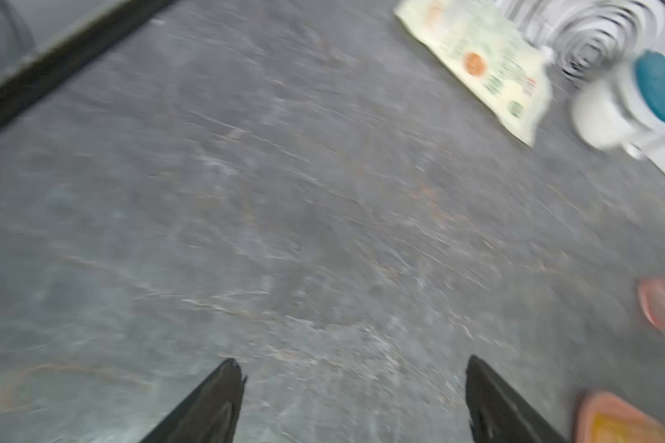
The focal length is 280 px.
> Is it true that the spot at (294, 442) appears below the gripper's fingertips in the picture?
Yes.
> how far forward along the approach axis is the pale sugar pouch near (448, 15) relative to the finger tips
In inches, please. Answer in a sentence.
Only counting the approach direction, the pale sugar pouch is forward of the fingertip plane by 12.7 in.
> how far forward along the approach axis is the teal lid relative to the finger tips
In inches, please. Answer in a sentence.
Only counting the approach direction, the teal lid is forward of the fingertip plane by 10.6 in.
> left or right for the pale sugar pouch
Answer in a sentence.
The pale sugar pouch lies to the gripper's right.
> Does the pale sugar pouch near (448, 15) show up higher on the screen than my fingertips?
Yes.
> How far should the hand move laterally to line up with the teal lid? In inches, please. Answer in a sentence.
To line the gripper up with the teal lid, it needs to move 13.6 in to the right.
